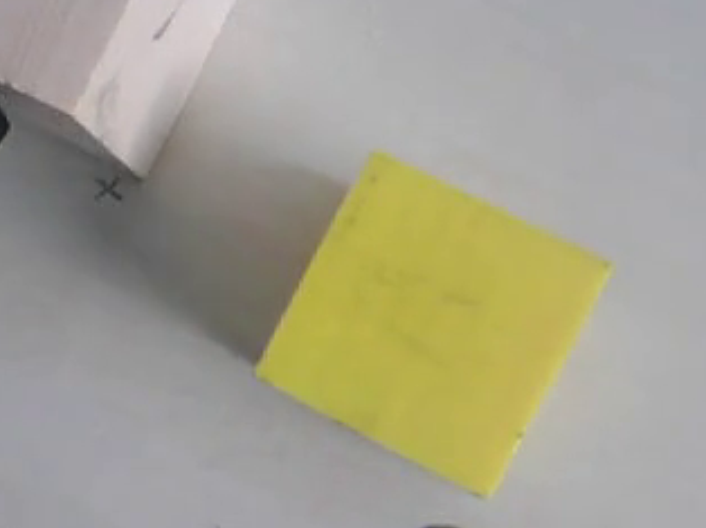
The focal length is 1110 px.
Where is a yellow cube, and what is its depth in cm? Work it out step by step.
Position in the image: (435, 317)
Opposite edges: (312, 259), (550, 382)
Apparent span = sqrt((550 - 312)^2 + (382 - 259)^2) = 268 px
Actual span: about 5.9 cm
Distance = focal length * actual span / apparent span = 1110 * 5.9 / 268 = 24.4 cm
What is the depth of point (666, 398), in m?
0.299
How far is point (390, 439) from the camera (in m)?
0.252
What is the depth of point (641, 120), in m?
0.305
